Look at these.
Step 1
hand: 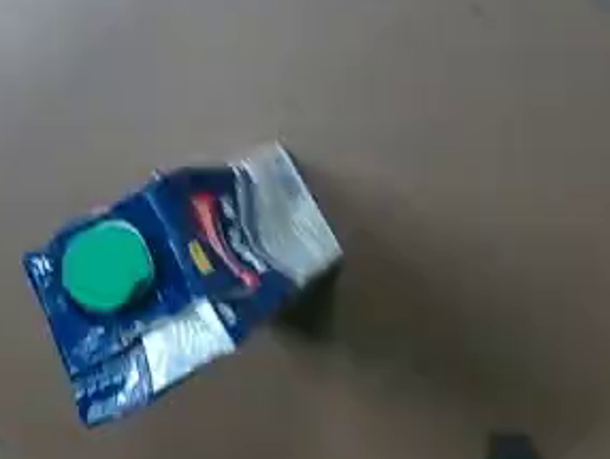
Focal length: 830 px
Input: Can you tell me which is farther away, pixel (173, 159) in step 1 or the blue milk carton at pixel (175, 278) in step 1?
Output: pixel (173, 159) in step 1
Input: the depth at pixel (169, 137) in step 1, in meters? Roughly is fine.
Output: about 0.50 metres
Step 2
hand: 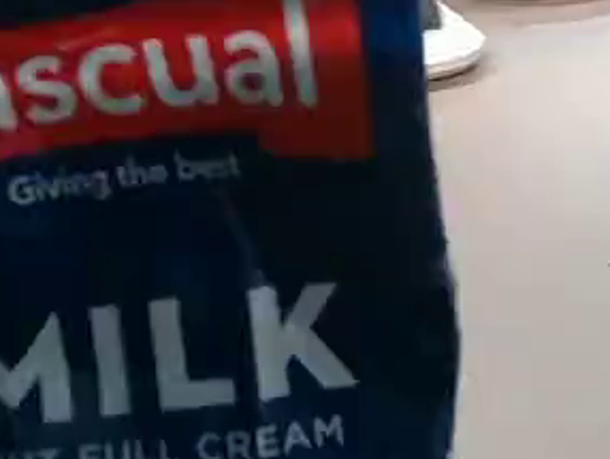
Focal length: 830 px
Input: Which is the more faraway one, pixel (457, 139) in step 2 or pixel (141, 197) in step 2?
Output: pixel (457, 139) in step 2
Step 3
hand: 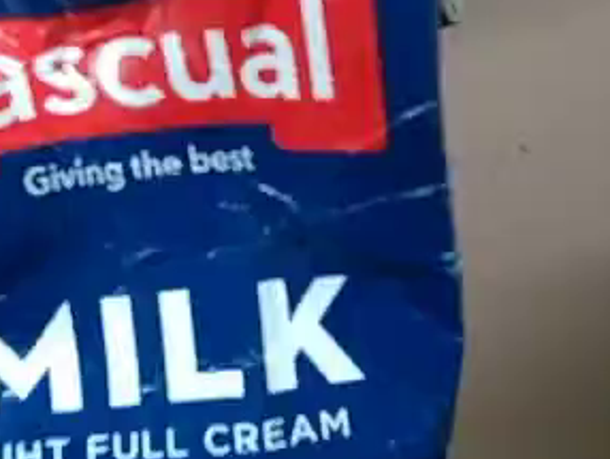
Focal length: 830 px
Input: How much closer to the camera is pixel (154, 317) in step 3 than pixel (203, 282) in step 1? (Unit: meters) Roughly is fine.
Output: 0.22 metres
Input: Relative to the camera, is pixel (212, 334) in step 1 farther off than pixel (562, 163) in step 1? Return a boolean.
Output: false
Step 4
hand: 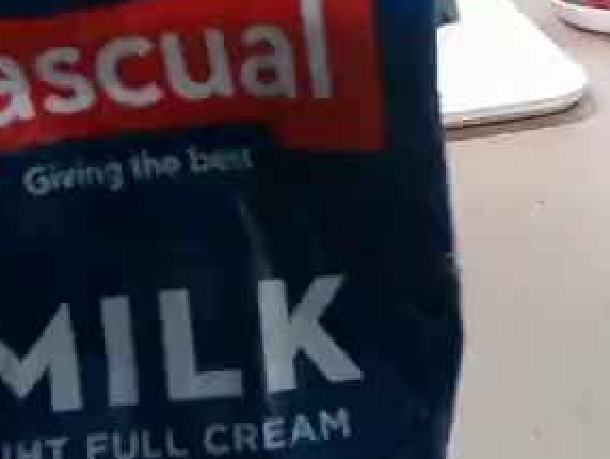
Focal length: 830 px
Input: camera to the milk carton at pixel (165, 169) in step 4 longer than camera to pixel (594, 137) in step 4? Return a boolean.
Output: false
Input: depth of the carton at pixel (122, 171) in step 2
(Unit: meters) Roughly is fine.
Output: about 0.08 metres
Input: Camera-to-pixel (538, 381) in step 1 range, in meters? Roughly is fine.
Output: about 0.48 metres
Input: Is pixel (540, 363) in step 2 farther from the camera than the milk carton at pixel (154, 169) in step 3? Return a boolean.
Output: true
